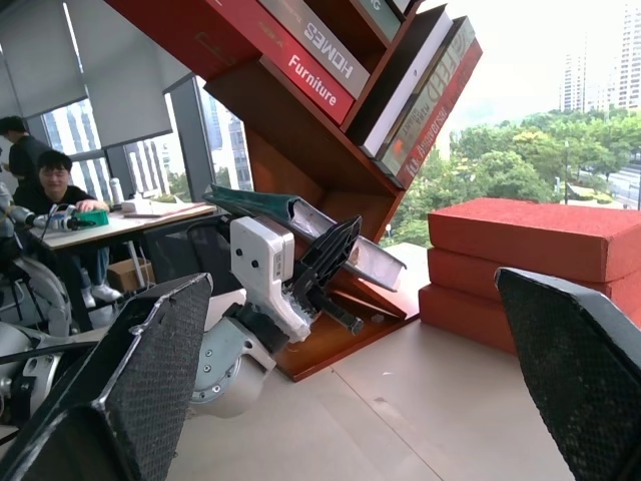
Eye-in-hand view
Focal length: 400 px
### ok so the surface at (x=610, y=438) and the surface at (x=437, y=28), which one is further away from the camera in this shot
The surface at (x=437, y=28)

### From where this photo was taken, how far away is the surface at (x=314, y=250)? Round it.
0.33 m

### Quick one: depth of the surface at (x=295, y=185)? Round it.
0.58 m

